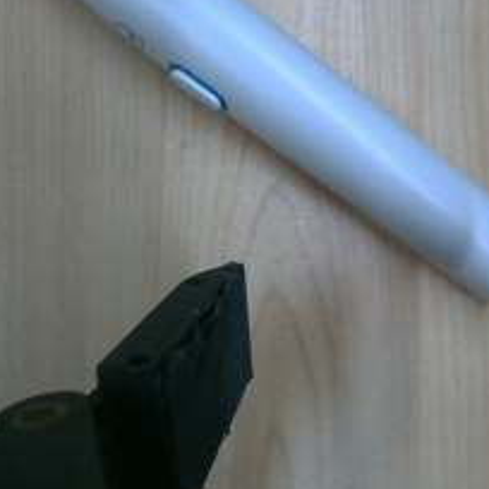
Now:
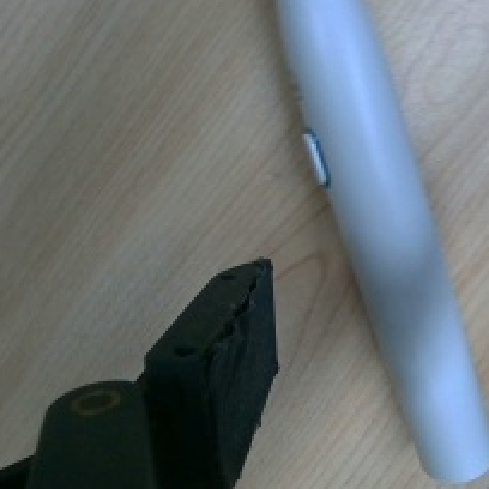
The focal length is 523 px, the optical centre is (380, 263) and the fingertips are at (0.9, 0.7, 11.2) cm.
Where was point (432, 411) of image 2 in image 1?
[486, 261]
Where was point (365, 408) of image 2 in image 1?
[423, 308]
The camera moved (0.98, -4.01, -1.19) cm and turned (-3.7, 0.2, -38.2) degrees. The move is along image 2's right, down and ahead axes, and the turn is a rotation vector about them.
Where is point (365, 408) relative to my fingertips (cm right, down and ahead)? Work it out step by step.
Same point in image 1: (423, 308)
Lens distortion: small
With the camera's turn undone = (423, 308) rotated by (3.7, -0.2, 38.2) degrees = (395, 293)
Disparity in y = 293 - 408 = -115 px
Pixels from centre = 293 - 263 = 30 px
Depth = (focal length * move down - pixels from centre * move ahead) / disparity = (523 * (-4.01) - 30 * (-1.19)) / (-115) = (-2097.23 - (-35.7)) / (-115) = -2061.53 / (-115) = 17.9 cm
Right of the camera = (x - centre x) * depth / focal length = (365 - 380) * 17.9 / 523 = -0.5 cm
Down from the camera = (y - centre y) * depth / focal length = (408 - 263) * 17.9 / 523 = 5.0 cm
From the fingertips = (right, down, depth) - fingertips = (-0.5, 5.0, 17.9) - (0.9, 0.7, 11.2) = (-1.4, 4.3, 6.7) cm
Between the fingers? no
